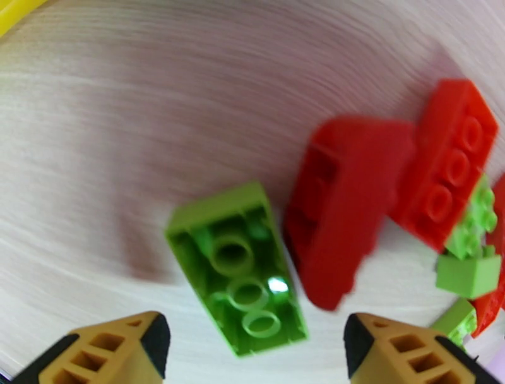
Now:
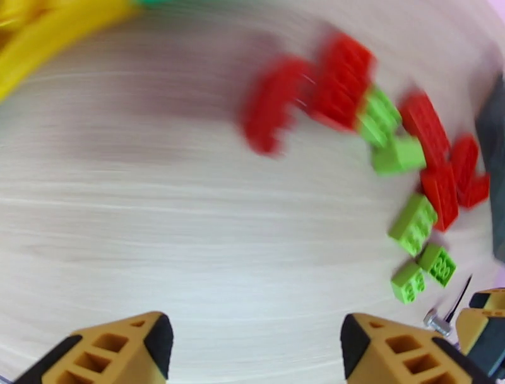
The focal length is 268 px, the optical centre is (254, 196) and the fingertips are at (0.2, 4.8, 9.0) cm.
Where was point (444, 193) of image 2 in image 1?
[494, 302]
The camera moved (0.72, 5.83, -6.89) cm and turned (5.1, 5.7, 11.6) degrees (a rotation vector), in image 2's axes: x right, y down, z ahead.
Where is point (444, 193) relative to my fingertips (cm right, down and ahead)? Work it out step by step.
Match in image 1: (494, 302)
Lens distortion: too large to triangulate
Estimated depth ≈ 20.2 cm
Right of the camera ≈ 18.1 cm
Down from the camera ≈ -0.3 cm
From the fingertips = (right, down, depth) - fingertips = (18.1, -0.3, 20.2) - (0.2, 4.8, 9.0) = (17.9, -5.1, 11.2) cm
Would closing now pinch that exact spot? no
